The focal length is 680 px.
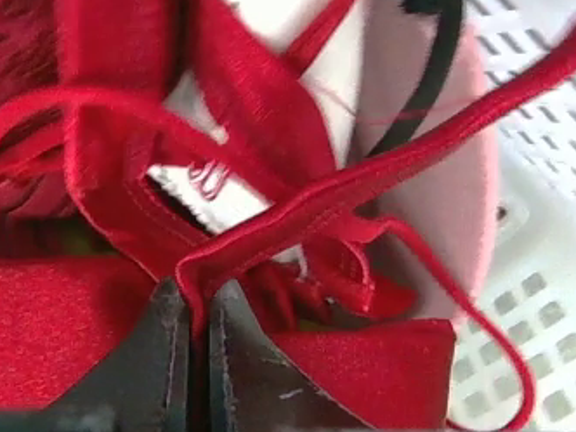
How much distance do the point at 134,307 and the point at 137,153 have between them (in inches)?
1.43

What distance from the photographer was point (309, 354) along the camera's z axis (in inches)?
5.66

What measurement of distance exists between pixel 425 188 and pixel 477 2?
0.161ft

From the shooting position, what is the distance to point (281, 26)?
0.365 feet

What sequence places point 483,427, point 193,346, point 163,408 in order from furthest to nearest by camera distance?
point 193,346 → point 163,408 → point 483,427

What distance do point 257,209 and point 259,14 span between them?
0.143ft

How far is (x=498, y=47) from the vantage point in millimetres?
136

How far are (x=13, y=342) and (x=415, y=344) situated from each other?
0.088 m

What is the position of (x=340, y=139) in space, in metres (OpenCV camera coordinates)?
(0.010, -0.014, 0.131)

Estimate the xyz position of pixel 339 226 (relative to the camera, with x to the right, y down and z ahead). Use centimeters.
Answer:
(1.0, 0.2, 13.8)

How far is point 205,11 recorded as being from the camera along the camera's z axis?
111 mm

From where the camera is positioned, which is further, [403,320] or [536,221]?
[536,221]

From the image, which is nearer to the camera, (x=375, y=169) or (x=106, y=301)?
(x=375, y=169)

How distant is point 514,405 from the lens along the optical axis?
0.642 feet

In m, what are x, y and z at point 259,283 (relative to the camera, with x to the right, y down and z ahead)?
(-0.007, 0.015, 0.152)

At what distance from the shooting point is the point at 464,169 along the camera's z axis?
0.159 metres

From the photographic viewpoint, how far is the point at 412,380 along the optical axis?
151mm

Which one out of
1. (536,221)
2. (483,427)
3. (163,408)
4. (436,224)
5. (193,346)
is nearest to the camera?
(483,427)

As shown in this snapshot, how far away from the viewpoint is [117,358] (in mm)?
96

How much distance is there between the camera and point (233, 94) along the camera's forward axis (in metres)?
0.119

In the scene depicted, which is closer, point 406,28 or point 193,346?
point 193,346
